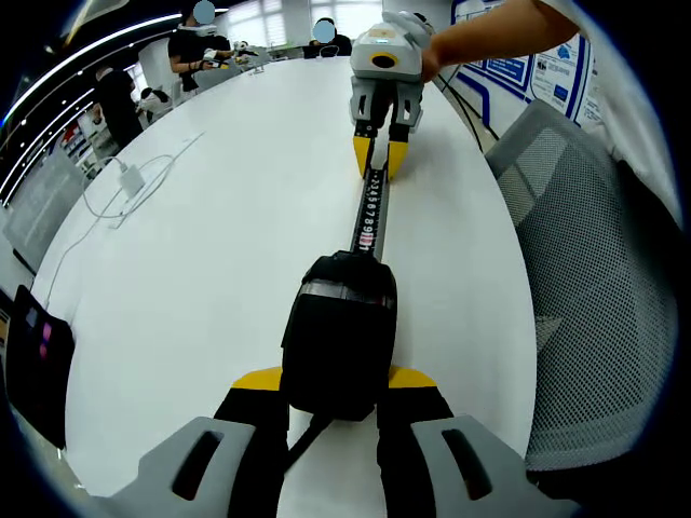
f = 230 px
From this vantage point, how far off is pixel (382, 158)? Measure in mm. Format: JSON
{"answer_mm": 286}

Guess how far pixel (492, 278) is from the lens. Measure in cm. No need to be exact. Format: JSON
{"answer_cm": 18}

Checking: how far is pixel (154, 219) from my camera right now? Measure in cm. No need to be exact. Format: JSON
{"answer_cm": 25}

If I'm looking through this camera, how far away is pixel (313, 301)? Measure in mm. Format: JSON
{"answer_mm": 81}

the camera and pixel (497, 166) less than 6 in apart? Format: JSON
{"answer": false}

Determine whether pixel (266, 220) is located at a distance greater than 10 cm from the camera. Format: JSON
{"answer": true}

